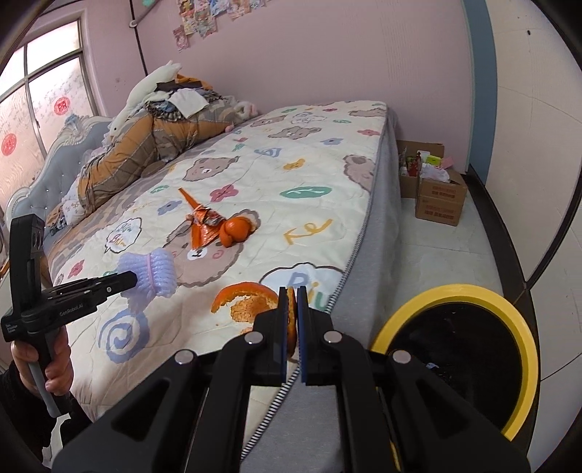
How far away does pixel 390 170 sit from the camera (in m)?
0.621

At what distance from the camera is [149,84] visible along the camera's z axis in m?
1.090

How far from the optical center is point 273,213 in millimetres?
422

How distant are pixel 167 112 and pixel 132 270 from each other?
1.345m

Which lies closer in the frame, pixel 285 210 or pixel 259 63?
pixel 285 210

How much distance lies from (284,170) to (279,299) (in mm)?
519

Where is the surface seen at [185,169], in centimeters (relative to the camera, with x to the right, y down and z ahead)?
(-43.8, -27.6, 81.4)

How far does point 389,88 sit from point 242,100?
1.182 metres

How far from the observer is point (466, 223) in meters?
1.046

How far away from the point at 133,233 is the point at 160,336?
0.388 meters

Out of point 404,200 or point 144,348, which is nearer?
point 144,348

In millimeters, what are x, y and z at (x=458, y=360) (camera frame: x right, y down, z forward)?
(310, 232, 279)

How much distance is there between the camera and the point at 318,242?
1.121 feet

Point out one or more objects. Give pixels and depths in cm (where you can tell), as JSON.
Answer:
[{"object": "spread orange peel", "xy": [247, 302], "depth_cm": 13.0}, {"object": "bin", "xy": [524, 327]}]

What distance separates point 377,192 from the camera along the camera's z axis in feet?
1.517

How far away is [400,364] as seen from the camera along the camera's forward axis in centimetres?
6.2

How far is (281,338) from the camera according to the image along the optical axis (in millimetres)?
82

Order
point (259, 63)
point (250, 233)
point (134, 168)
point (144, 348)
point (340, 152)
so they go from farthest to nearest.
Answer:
point (259, 63) > point (134, 168) > point (340, 152) > point (250, 233) > point (144, 348)
